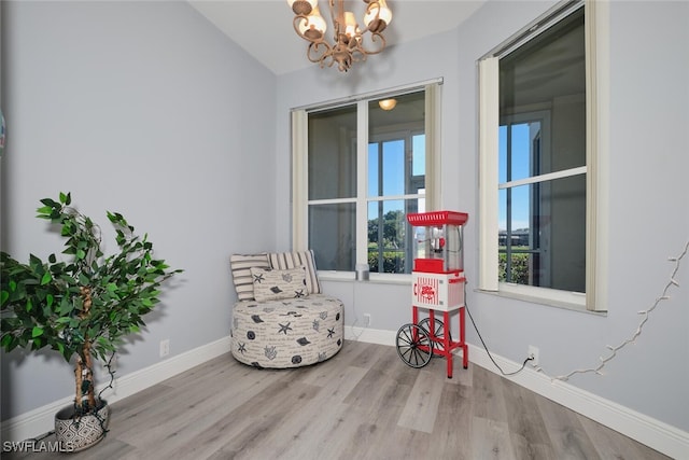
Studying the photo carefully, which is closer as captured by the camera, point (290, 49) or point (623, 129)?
point (623, 129)

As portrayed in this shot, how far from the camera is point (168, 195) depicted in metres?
2.41

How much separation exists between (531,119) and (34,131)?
3217mm

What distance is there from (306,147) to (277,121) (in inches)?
19.0

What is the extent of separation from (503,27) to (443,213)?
4.95 feet

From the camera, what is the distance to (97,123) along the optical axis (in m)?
1.97

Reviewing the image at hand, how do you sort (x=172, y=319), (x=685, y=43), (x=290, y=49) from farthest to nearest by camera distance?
(x=290, y=49)
(x=172, y=319)
(x=685, y=43)

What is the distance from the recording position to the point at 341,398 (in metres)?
2.08

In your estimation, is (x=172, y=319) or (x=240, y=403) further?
(x=172, y=319)

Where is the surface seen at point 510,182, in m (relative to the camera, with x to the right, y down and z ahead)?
(1.34, -0.38, 2.54)

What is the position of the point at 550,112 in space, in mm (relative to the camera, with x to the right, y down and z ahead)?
(1518, -864, 2322)

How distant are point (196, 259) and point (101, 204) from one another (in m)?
0.81

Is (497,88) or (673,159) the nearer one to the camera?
(673,159)

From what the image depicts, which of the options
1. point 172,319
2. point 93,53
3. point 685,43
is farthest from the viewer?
point 172,319

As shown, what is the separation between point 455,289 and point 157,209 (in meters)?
2.37

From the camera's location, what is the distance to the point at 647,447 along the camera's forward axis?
62.7 inches

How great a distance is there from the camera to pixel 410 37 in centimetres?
302

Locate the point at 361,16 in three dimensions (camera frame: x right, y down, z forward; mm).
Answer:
(143, -1830, 2707)

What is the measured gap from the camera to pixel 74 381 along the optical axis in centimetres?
182

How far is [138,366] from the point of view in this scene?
2.17 meters

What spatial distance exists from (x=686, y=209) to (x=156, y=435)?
9.51 feet

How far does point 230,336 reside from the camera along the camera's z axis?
2852 millimetres

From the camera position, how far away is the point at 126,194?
2.13m
